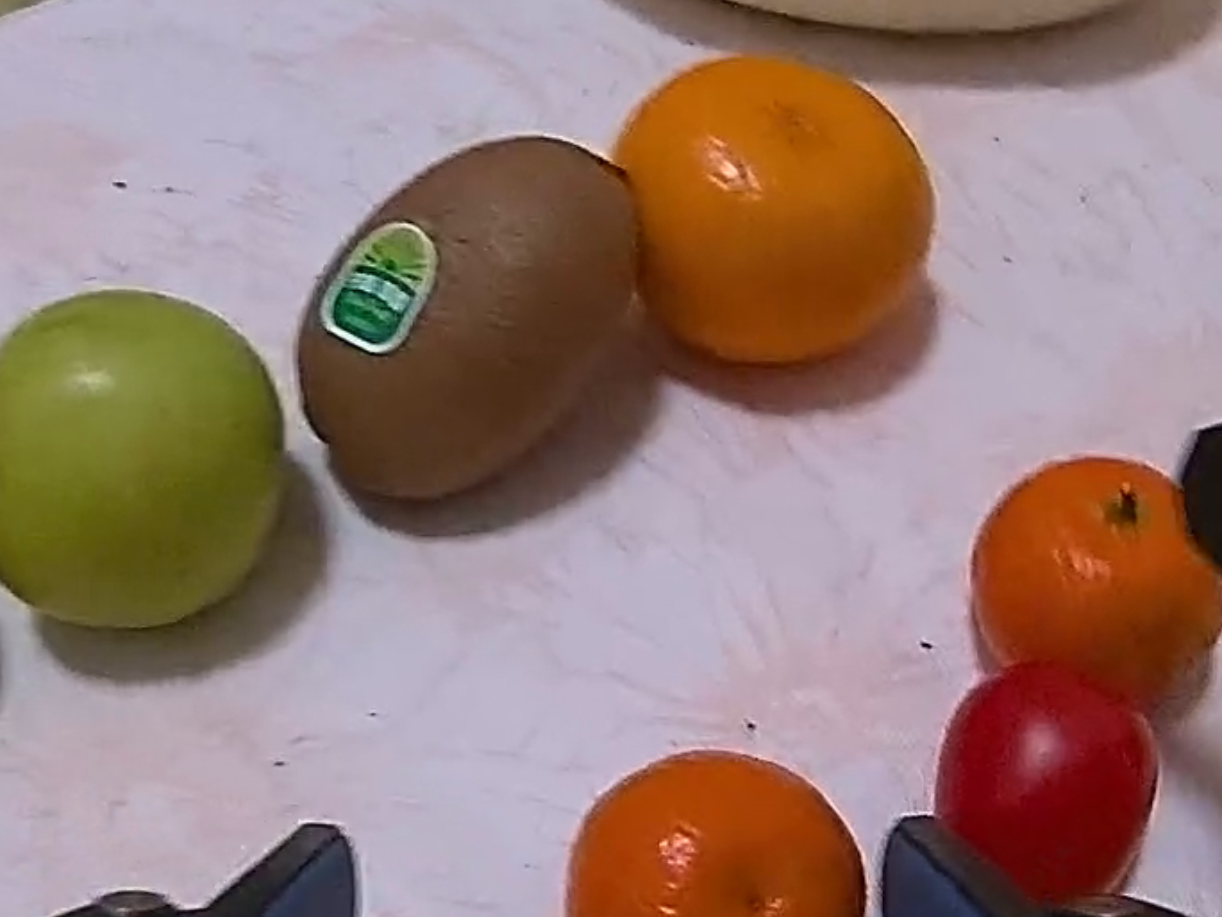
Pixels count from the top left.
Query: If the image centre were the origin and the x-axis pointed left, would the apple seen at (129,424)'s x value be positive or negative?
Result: Positive
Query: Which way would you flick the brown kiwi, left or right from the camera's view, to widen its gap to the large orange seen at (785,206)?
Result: Left
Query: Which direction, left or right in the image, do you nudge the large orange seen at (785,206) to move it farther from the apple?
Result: Right
